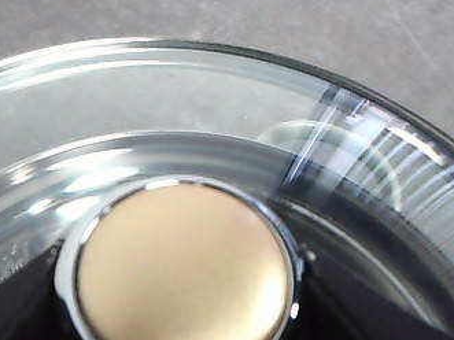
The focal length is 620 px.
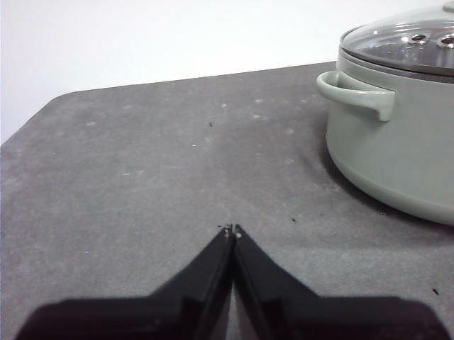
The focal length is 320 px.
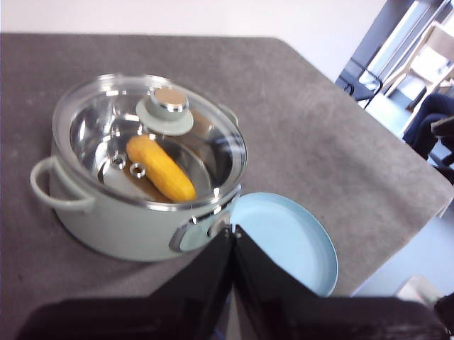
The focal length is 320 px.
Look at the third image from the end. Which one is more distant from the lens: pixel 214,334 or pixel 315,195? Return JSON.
{"result": "pixel 315,195"}
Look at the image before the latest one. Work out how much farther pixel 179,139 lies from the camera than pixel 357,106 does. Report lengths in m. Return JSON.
{"result_m": 0.203}
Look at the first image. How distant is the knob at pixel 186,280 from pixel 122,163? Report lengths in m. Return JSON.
{"result_m": 0.081}
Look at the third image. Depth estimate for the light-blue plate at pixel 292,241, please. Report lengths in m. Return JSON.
{"result_m": 0.534}
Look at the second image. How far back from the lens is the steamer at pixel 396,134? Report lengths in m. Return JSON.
{"result_m": 0.253}
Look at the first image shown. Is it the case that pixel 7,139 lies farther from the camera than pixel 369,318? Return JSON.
{"result": true}
